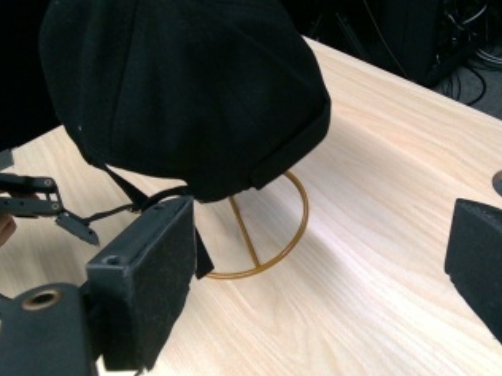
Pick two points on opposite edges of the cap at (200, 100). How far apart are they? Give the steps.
True size ≈ 17.7 cm
Opposite edges: (53, 100), (329, 100)
Size in pixels = 329 - 53 = 276 px
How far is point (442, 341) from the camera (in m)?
0.28
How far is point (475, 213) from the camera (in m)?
0.09
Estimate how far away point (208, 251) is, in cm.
36.4
